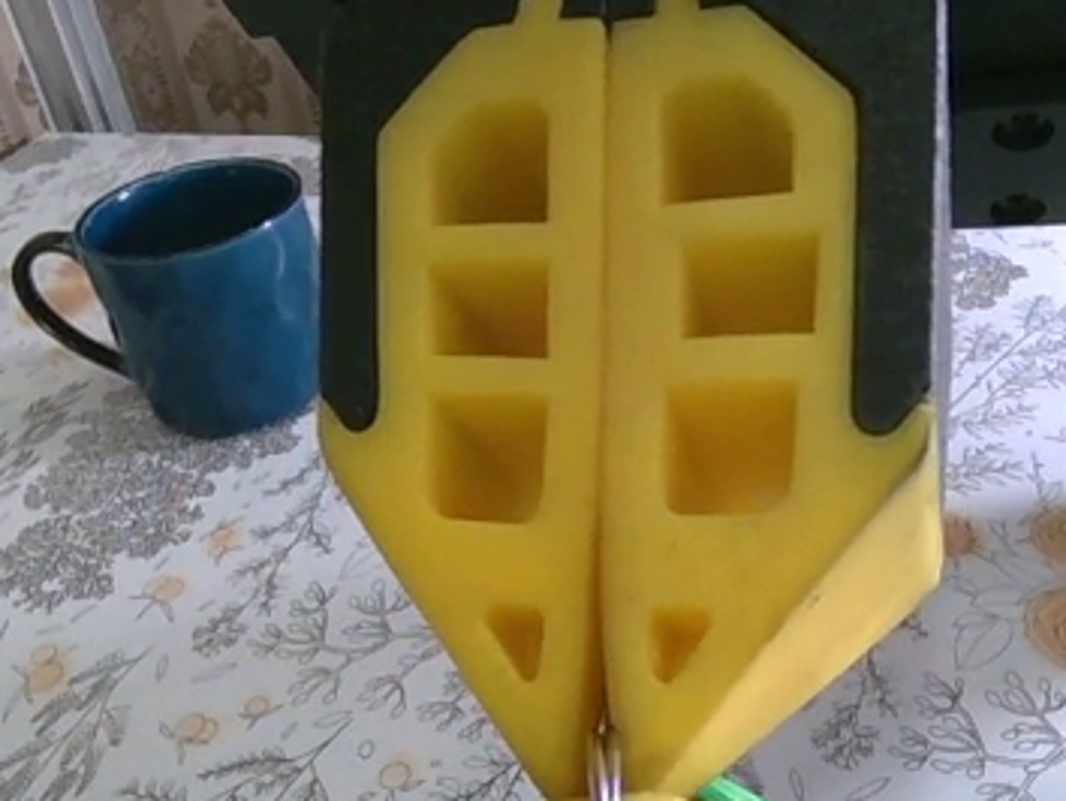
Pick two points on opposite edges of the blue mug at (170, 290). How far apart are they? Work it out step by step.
True size ≈ 11.2 cm
Edges: (143, 179), (208, 439)
Apparent size = √((208 − 143)² + (439 − 179)²) = 268 px
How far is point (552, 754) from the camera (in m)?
0.091
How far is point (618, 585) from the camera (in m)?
0.091
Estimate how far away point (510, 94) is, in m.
0.096
